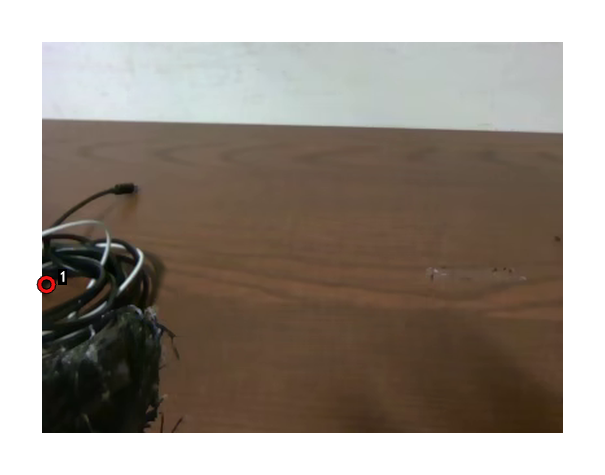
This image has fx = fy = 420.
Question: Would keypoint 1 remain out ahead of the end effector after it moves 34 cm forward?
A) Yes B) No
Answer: B)

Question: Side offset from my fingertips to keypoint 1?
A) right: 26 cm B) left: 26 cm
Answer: B)

